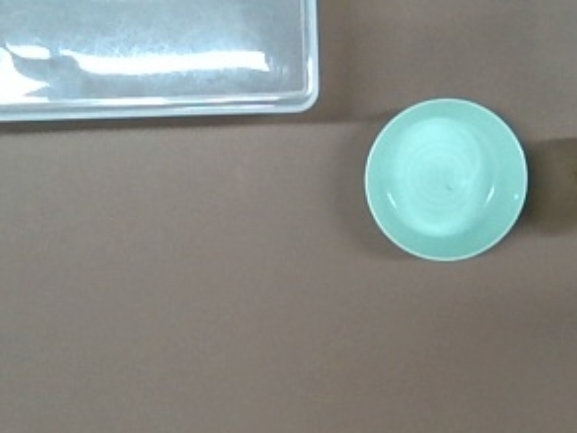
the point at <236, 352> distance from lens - 634 millimeters
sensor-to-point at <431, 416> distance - 624 millimeters
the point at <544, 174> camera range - 593 millimeters
